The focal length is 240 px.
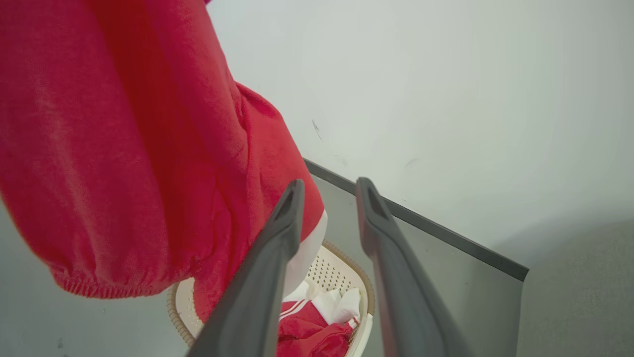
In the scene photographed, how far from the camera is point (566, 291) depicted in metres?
0.330

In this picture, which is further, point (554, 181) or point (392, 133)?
point (392, 133)

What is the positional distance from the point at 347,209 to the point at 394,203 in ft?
0.434

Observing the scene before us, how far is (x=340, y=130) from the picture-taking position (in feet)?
2.047

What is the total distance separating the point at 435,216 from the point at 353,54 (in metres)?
0.419

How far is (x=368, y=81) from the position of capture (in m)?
0.498

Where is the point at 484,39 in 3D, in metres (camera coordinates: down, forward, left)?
(-0.200, 0.345, -0.244)

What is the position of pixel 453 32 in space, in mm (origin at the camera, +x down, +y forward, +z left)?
(-220, 363, -209)

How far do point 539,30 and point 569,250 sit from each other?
350mm

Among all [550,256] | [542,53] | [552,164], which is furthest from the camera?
[550,256]

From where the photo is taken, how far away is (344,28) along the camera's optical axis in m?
0.467

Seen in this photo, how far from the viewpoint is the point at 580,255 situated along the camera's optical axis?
1.146 ft

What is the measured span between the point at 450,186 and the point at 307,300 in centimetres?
38.2

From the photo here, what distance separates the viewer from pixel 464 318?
0.500 metres

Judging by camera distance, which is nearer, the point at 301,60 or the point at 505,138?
the point at 505,138

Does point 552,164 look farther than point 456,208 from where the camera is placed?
No

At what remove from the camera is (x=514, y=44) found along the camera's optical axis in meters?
0.326

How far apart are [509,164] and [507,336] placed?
1.187ft

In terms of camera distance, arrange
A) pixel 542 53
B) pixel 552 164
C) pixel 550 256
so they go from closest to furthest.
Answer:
pixel 542 53 < pixel 552 164 < pixel 550 256

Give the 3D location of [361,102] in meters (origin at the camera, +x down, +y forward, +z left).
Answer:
(-0.163, 0.538, -0.097)

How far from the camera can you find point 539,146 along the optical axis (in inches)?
14.76

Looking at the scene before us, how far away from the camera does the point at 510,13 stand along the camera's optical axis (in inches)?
12.22

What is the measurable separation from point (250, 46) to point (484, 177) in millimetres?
641
